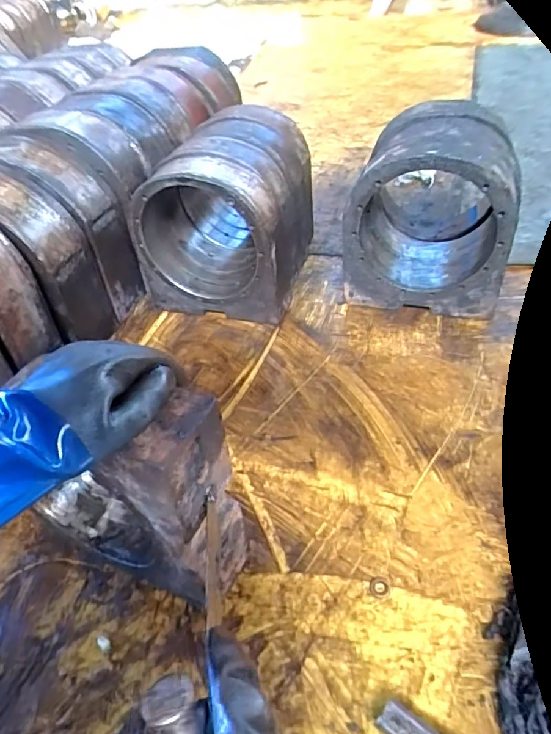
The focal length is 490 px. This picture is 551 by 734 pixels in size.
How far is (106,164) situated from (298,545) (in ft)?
2.184

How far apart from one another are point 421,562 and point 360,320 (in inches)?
16.62

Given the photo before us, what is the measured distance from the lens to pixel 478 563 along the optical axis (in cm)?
52.0

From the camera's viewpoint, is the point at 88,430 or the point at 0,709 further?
the point at 0,709

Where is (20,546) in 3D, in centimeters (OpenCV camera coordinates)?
(-30.6, 21.5, 58.4)

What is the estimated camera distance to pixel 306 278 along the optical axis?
37.55 inches

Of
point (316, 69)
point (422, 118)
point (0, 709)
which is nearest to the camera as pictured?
point (0, 709)

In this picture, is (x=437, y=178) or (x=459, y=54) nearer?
(x=437, y=178)

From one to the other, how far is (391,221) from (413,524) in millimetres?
585

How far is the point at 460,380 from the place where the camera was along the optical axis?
712 millimetres

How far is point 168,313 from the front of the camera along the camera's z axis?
2.972ft

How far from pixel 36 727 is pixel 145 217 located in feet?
2.214

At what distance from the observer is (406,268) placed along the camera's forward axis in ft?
2.792

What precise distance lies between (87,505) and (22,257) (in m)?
0.351

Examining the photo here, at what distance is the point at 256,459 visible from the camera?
0.647m

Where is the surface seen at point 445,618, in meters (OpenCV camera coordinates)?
(0.169, 0.251, 0.483)

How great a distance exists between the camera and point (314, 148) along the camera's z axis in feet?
4.851

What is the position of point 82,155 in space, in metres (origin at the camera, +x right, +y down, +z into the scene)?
(-0.313, -0.344, 0.790)

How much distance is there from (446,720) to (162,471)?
13.34 inches

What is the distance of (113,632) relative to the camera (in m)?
0.498

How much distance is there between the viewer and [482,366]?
0.727m

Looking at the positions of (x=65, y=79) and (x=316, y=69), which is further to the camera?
(x=316, y=69)

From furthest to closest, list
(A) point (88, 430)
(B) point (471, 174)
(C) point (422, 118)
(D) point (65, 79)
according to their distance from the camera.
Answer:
(D) point (65, 79) → (C) point (422, 118) → (B) point (471, 174) → (A) point (88, 430)
